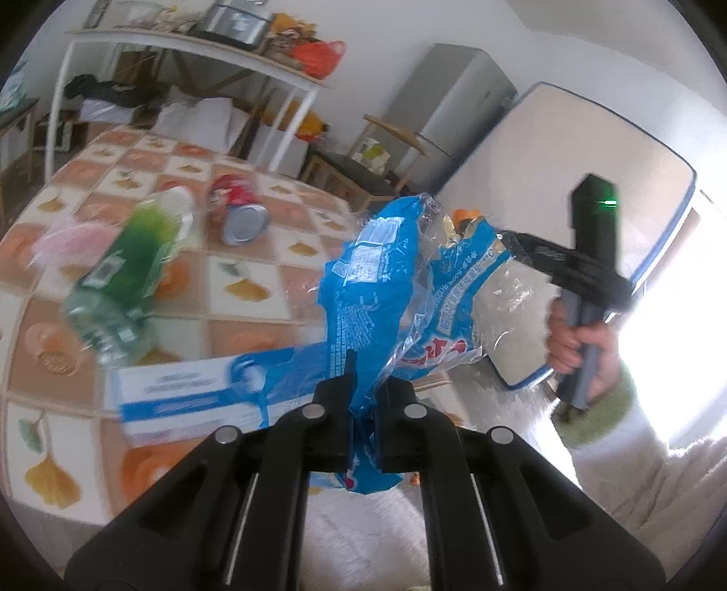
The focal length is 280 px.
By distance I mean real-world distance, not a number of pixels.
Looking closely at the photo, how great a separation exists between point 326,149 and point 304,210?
5.171 feet

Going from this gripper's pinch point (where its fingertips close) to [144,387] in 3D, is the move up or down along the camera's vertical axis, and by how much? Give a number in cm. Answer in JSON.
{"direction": "down", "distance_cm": 2.4}

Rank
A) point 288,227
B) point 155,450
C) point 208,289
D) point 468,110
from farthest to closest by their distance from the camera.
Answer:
point 468,110 > point 288,227 > point 208,289 > point 155,450

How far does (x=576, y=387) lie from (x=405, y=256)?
0.23 metres

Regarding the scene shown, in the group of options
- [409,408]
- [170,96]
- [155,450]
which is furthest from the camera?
[170,96]

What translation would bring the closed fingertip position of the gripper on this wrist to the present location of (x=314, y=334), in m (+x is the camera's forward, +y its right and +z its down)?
(0.163, -0.054, 0.012)

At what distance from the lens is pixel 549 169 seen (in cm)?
136.9

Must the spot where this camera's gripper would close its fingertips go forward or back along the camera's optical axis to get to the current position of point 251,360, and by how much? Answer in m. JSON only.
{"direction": "forward", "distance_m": 0.058}

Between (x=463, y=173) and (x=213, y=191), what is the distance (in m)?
1.98

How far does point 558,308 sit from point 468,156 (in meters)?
2.06

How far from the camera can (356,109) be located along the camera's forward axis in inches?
80.12

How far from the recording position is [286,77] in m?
0.74

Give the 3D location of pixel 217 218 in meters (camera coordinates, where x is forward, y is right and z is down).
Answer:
(0.301, -0.181, -0.088)

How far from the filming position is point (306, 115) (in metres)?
1.80

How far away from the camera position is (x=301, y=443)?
0.06 metres

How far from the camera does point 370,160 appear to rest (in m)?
1.98

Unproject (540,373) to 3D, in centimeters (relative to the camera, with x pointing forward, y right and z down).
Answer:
(127.3, 96.6, 45.3)

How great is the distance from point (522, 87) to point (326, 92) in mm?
1689

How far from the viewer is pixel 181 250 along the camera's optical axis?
267mm

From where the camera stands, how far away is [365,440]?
0.305ft

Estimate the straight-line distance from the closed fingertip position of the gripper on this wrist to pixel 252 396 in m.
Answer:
0.09

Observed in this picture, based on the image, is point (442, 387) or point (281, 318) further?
point (442, 387)

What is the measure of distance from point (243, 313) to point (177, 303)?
6.9 centimetres

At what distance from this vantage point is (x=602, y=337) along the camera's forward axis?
7.20 inches

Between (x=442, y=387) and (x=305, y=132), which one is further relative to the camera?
(x=305, y=132)

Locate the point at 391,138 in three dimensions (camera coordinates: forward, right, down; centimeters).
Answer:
(199.6, 21.1, -121.5)

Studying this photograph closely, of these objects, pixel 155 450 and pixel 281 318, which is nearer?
pixel 155 450
